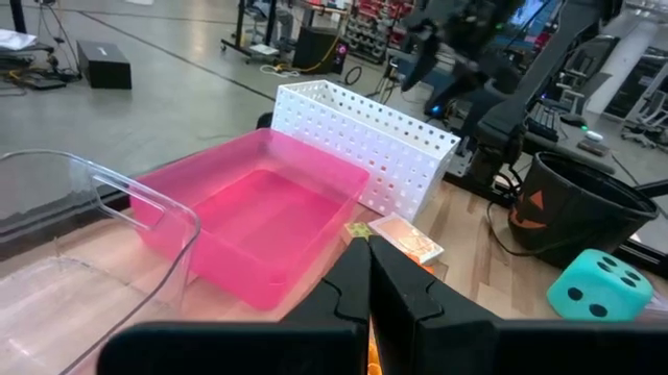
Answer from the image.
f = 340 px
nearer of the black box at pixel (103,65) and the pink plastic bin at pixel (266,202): pink plastic bin
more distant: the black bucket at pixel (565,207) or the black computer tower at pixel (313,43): black computer tower
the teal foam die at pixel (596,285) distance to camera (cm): 40.0
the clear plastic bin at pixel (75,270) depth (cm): 30.9
